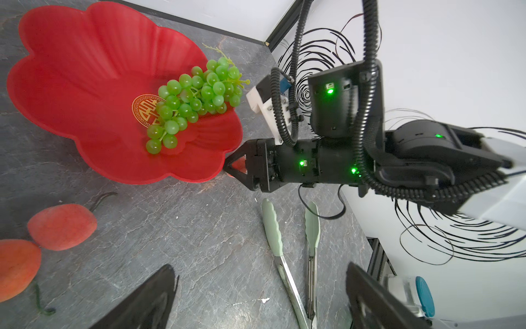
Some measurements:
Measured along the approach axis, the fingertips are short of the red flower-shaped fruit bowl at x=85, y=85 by 0.19 m.
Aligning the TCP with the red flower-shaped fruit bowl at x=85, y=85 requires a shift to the left.
